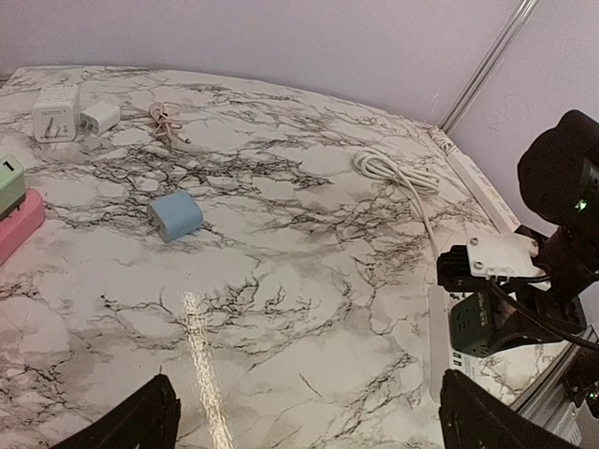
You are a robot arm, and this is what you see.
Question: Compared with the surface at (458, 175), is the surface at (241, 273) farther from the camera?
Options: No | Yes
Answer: No

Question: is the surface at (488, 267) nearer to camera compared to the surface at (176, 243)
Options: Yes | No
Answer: Yes

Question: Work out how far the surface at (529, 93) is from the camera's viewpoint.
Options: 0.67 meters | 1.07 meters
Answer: 0.67 meters

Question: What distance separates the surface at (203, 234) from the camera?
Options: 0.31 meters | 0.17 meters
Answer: 0.31 meters

